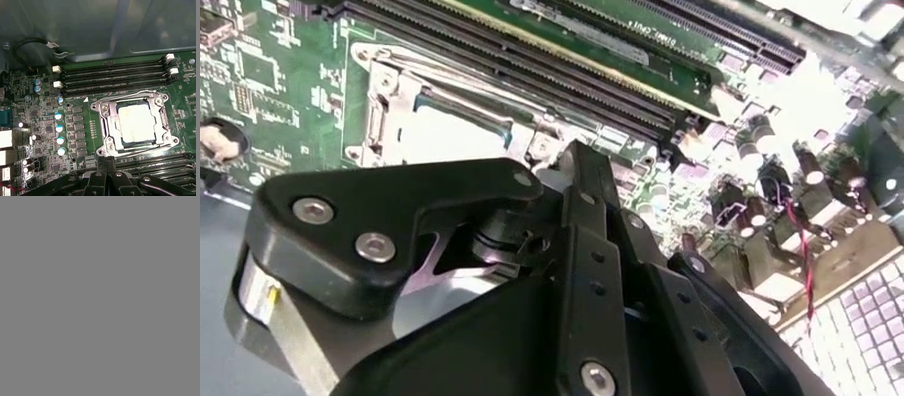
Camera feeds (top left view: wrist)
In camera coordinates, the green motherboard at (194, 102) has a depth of 8.6 inches.
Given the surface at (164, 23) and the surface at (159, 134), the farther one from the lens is the surface at (159, 134).
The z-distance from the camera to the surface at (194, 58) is 9.2 inches.
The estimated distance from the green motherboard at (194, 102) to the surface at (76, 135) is 6.4 inches.
